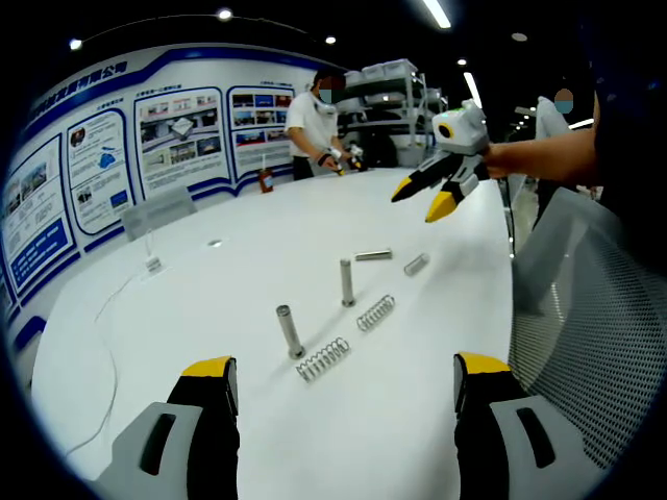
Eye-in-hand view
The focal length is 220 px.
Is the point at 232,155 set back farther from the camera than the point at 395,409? Yes
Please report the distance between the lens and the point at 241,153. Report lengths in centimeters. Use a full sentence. The point at 241,153 appears at a camera distance of 207.2 cm.
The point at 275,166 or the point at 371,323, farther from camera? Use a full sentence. Of the point at 275,166 and the point at 371,323, the camera is farther from the point at 275,166.
